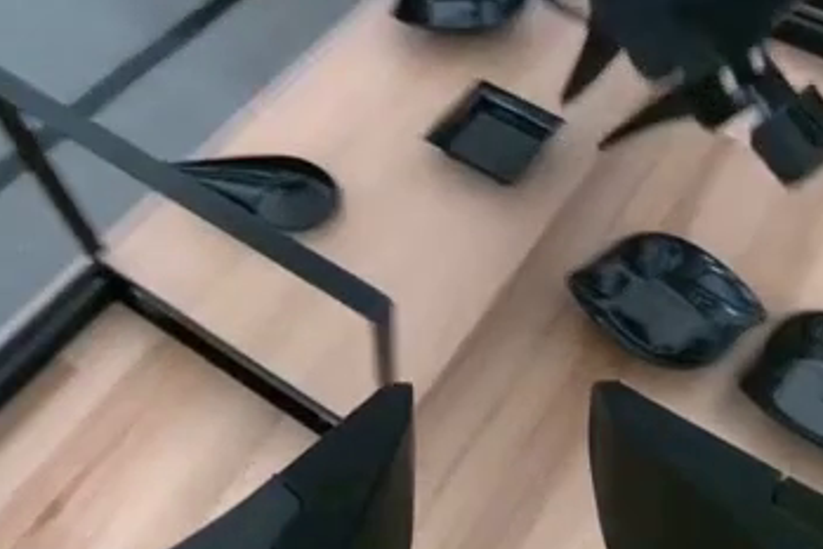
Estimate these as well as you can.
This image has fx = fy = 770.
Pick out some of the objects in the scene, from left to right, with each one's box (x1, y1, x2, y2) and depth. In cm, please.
black oval dish: [175, 156, 340, 231]; 42.8 cm
black square tray: [427, 80, 564, 186]; 45.2 cm
black oval dish: [568, 233, 766, 368]; 42.5 cm

